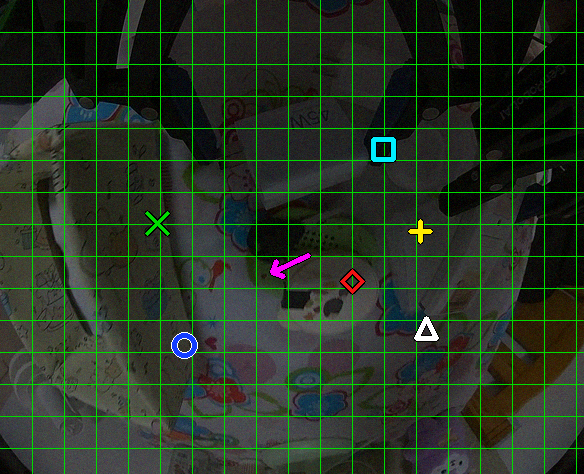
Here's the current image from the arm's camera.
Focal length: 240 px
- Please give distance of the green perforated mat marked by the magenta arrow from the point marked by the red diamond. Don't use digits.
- Sixty-one millimetres.
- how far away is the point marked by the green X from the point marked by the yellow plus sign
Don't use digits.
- One hundred eighty-one millimetres.
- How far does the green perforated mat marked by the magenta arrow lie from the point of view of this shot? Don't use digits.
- One hundred seventy-seven millimetres.
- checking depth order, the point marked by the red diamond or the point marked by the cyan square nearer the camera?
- The point marked by the cyan square.
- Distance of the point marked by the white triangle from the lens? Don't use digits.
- Two hundred twenty-one millimetres.
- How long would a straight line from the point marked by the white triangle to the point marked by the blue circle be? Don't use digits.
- Two hundred forty-one millimetres.
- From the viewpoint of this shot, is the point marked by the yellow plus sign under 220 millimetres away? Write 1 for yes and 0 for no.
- 1
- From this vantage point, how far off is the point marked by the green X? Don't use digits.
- One hundred forty millimetres.
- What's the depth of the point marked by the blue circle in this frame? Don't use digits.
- One hundred sixty-six millimetres.
